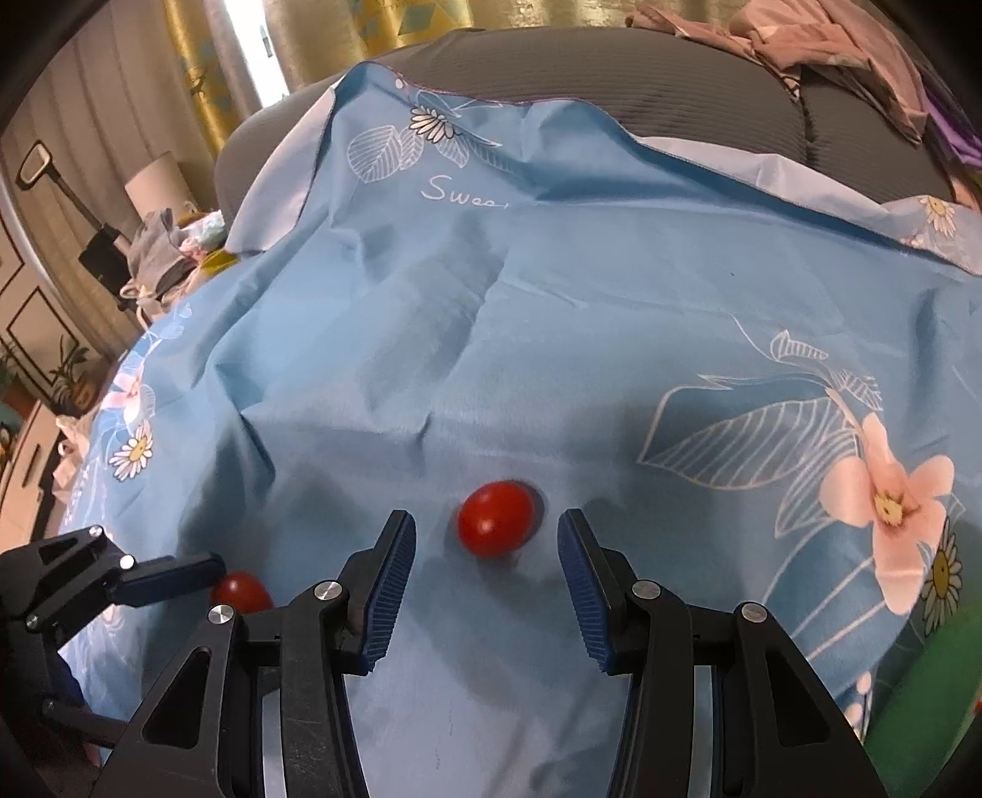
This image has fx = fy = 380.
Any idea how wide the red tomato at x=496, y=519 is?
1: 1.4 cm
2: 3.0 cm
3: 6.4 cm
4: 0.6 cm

2

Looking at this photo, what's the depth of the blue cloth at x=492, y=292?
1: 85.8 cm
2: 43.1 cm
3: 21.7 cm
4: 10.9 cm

3

